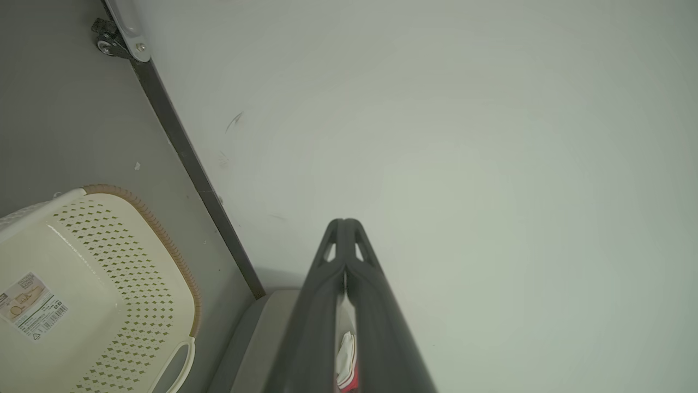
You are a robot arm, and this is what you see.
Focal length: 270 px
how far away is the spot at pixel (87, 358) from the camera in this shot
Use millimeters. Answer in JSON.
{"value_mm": 377}

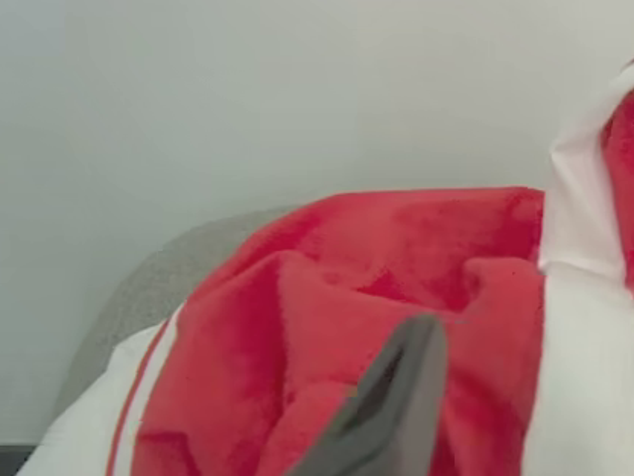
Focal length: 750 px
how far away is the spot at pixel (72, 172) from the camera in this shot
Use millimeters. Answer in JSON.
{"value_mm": 443}

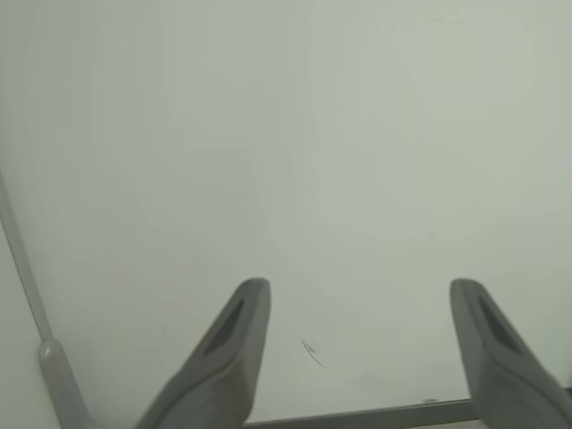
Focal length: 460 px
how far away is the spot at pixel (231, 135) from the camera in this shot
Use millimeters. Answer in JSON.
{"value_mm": 570}

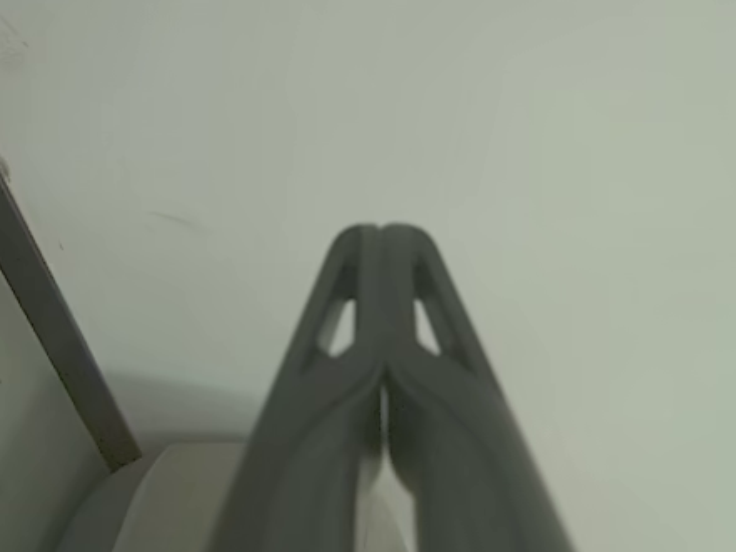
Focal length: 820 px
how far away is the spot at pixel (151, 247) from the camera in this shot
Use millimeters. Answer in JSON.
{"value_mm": 736}

